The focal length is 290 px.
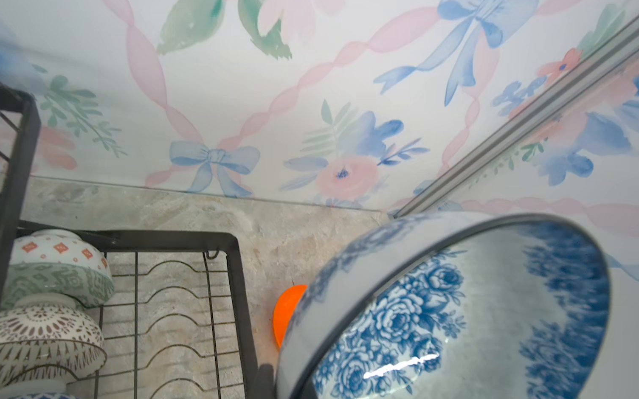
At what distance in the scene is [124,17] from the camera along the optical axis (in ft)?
0.91

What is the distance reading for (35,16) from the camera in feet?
0.82

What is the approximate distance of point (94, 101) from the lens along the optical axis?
0.32m

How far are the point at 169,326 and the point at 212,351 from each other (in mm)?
63

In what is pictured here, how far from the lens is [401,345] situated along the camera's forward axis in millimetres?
140

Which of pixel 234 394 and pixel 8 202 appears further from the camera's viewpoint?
pixel 234 394

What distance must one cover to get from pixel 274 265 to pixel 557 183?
503 mm

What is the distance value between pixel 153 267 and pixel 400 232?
0.38 meters

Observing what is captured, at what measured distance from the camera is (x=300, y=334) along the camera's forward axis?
7.4cm

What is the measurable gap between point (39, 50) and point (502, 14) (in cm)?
54.9

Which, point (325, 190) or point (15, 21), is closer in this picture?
point (15, 21)

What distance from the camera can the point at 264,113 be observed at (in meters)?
0.42

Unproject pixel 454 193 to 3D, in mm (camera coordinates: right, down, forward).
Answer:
(299, -10, 698)

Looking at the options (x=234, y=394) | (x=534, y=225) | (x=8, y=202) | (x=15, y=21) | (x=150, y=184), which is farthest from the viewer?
(x=150, y=184)

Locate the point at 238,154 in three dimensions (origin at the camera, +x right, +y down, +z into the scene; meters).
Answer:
(-0.137, -0.069, 0.465)

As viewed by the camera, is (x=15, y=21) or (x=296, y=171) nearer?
(x=15, y=21)

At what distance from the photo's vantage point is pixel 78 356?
24.5 cm

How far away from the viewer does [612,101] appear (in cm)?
51.1

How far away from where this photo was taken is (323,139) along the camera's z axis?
19.59 inches

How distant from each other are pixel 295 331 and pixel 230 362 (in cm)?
34.1

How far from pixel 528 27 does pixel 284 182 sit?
412mm

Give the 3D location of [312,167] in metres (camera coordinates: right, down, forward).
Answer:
(-0.018, -0.056, 0.543)

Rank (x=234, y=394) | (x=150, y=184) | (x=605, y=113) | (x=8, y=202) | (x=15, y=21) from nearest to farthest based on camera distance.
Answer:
(x=8, y=202)
(x=15, y=21)
(x=234, y=394)
(x=150, y=184)
(x=605, y=113)
